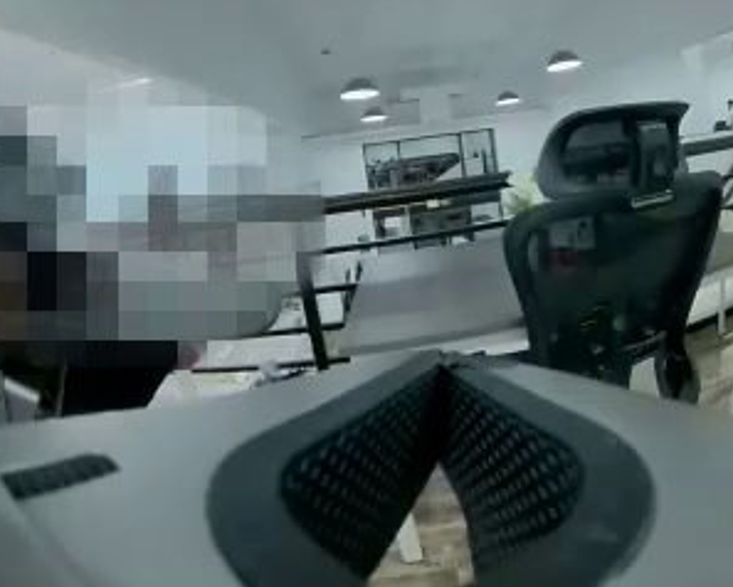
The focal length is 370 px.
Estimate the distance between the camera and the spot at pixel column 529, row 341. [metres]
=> 0.732
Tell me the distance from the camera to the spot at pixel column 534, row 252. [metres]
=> 0.612
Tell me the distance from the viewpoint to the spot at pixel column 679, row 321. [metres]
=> 0.709
